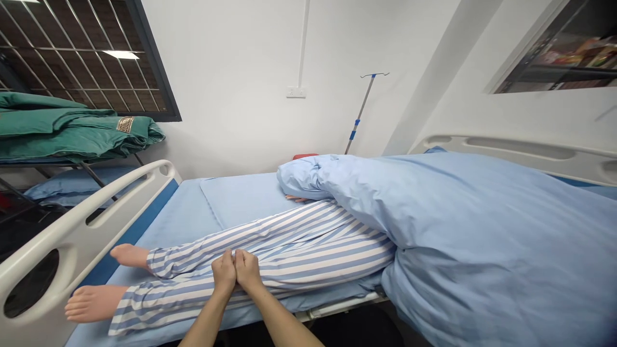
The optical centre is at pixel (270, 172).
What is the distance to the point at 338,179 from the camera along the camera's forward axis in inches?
21.50

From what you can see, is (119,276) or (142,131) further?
(142,131)

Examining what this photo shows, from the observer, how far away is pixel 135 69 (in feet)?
3.607

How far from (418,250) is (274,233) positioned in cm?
40.2

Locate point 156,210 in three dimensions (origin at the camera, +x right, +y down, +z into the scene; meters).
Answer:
(-0.568, 0.249, 0.747)

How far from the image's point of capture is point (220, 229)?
2.115 ft

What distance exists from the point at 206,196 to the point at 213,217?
21.3 cm

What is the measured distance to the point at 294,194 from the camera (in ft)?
2.640

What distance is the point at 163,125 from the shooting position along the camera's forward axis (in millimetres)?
1267

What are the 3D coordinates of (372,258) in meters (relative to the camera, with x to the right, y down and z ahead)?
(0.297, 0.328, 0.432)

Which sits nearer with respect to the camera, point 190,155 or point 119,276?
point 119,276

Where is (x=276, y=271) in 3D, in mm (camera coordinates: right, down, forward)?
(17, 357, 408)

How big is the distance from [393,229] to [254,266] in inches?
15.08

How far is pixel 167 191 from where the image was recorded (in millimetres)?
890

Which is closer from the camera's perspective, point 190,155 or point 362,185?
point 362,185

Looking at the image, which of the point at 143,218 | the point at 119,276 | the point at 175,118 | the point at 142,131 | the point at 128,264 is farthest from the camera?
the point at 175,118

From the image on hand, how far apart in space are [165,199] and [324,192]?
862mm

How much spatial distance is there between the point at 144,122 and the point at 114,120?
164mm

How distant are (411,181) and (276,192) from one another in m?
0.602

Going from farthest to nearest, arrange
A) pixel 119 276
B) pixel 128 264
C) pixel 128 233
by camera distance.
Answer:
pixel 128 233 → pixel 119 276 → pixel 128 264

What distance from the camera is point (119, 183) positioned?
0.551m

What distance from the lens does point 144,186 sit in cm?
69.3

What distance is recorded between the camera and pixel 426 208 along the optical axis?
0.357 m
